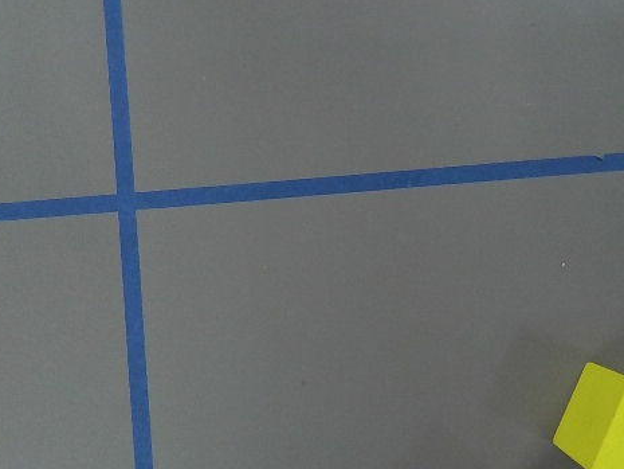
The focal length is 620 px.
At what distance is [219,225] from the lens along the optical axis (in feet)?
1.162

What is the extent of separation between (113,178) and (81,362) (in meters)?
0.105

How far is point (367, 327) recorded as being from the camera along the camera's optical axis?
35.0 centimetres

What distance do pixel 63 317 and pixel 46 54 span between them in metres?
0.151

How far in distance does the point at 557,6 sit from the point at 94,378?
0.337 m

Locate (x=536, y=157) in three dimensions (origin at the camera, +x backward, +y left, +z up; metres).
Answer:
(-0.351, -0.127, 0.043)

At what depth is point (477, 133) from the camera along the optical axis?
35.3 cm

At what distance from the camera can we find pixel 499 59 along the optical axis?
354 millimetres

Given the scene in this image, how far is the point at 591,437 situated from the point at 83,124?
31.9cm

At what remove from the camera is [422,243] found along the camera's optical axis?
35.1cm

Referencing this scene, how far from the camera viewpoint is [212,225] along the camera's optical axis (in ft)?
1.163

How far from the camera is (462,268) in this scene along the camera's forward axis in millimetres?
350

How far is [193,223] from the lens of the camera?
355mm

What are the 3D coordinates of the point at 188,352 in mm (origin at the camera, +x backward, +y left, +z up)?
(-352, 70, -67)

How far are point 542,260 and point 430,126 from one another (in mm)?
98

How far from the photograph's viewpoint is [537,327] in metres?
0.348

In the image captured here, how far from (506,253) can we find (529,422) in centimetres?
9.5

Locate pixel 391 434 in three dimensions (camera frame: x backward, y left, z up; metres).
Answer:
(-0.348, -0.044, -0.112)
